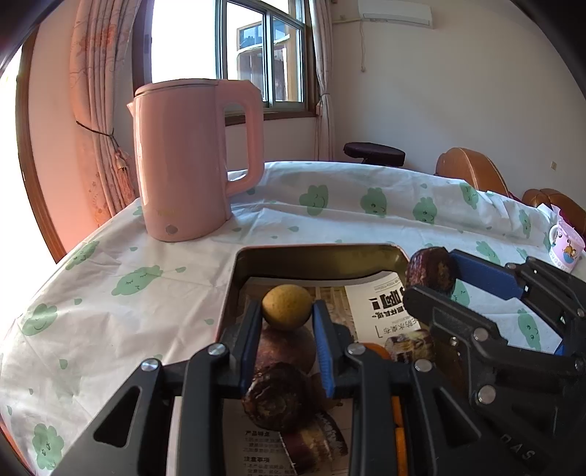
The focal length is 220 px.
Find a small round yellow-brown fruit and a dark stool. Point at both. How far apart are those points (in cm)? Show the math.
Small round yellow-brown fruit: pixel (286, 308), depth: about 10.9 cm
Dark stool: pixel (374, 154), depth: about 172.0 cm
Difference in the image plane: about 115.5 cm
Depth difference = 172.0 - 10.9 = 161.1 cm
Straight-line distance = sqrt(difference in the image plane^2 + depth difference^2) = sqrt(115.5^2 + 161.1^2) = 198.2 cm
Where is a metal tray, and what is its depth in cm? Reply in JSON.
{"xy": [319, 256], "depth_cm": 20.0}
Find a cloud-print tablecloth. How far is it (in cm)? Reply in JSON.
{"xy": [121, 293], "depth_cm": 19.2}
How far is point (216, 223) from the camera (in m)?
0.305
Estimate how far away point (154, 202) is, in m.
0.253
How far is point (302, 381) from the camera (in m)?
0.097
